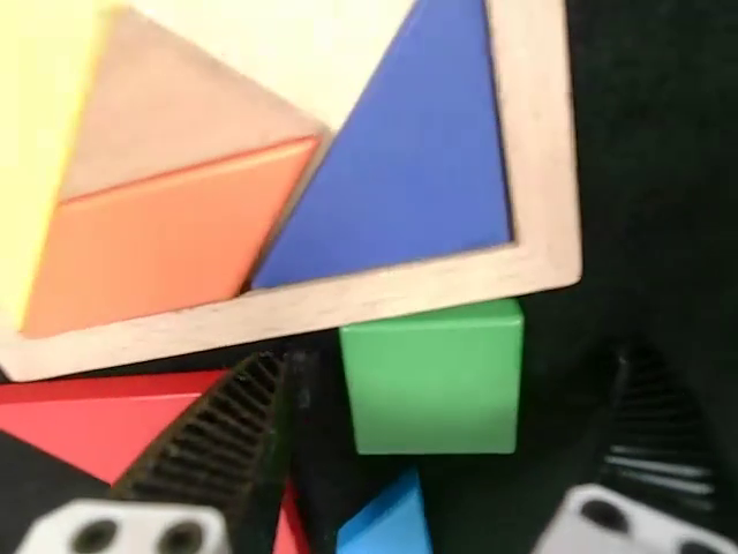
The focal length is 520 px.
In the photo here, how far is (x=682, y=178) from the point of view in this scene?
98mm

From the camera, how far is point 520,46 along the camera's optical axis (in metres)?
0.083

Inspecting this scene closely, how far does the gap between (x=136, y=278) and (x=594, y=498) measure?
0.298ft

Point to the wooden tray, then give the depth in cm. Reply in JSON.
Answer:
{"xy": [533, 128], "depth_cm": 8.9}

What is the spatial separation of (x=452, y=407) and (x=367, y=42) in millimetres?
77

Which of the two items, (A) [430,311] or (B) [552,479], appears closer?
(A) [430,311]

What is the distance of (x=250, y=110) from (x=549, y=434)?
10.2cm

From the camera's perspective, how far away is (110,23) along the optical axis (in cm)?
8.7

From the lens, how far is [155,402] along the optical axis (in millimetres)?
120

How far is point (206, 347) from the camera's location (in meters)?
0.113

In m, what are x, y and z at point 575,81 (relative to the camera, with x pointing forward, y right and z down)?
(0.091, 0.037, -0.033)

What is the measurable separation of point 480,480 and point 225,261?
8.9cm

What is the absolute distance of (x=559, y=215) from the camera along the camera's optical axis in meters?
0.096

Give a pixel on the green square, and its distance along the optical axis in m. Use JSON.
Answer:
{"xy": [432, 382], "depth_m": 0.114}

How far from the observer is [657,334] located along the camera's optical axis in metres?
0.115

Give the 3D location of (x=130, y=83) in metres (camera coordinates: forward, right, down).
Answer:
(0.092, -0.040, -0.032)

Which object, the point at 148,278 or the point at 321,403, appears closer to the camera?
the point at 148,278

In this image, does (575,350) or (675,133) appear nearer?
(675,133)

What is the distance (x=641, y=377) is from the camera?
0.102m
